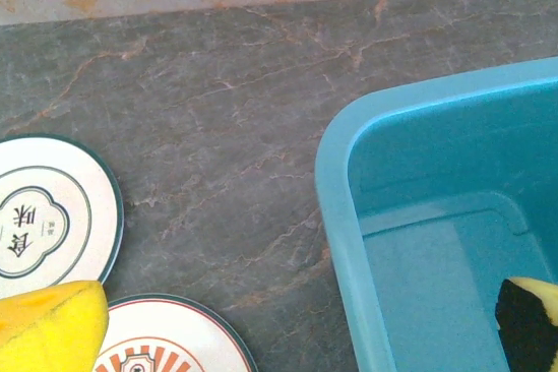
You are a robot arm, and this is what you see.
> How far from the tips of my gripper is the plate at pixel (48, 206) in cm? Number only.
33.7
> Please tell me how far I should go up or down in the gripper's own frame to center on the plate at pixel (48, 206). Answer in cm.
down by 12.5
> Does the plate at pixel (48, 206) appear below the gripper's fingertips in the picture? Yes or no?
No
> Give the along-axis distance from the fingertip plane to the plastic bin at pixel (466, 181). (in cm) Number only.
22.1
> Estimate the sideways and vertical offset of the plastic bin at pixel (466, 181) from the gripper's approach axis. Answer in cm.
right by 14.0, down by 9.5
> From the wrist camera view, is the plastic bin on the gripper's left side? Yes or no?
No
